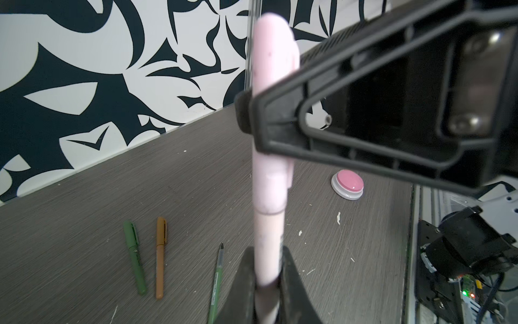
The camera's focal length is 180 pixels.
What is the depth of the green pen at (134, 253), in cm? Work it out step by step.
Actual size ≈ 13.4 cm
Edge pixels: (128, 220), (143, 294)
Size in the image = √((143 - 128)² + (294 - 220)²) = 76 px
Distance = focal length × actual size / size in the image = 180 × 13.4 / 76 = 31.7 cm
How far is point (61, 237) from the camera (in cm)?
33.4
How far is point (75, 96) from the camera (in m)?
0.410
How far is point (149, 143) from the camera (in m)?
0.546
